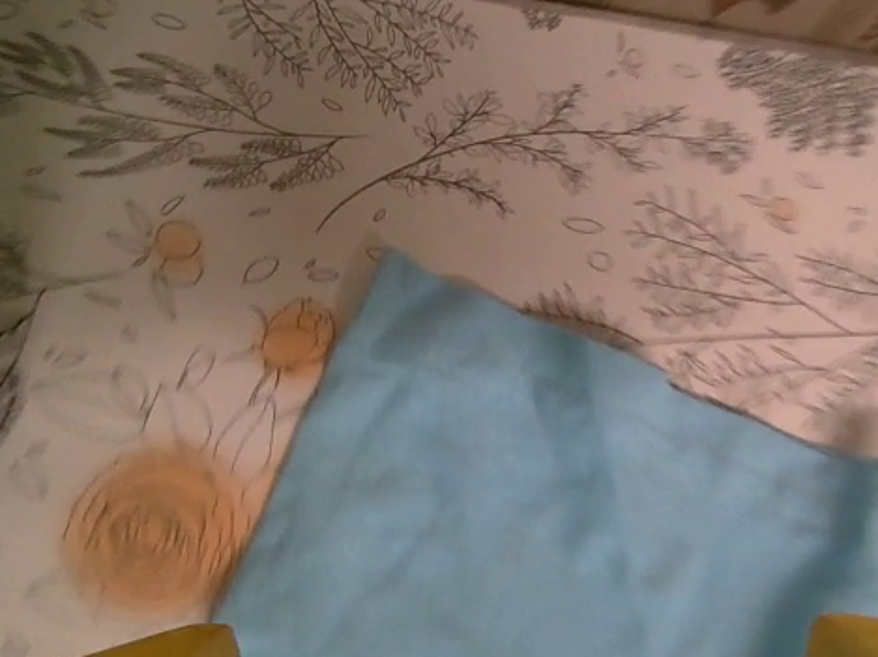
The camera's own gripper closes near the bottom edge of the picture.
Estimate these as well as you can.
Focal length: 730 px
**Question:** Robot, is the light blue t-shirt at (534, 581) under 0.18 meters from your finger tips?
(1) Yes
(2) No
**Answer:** 1

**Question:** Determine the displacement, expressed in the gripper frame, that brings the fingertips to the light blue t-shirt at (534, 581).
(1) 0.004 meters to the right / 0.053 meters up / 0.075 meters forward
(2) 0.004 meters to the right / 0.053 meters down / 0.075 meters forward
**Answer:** 2

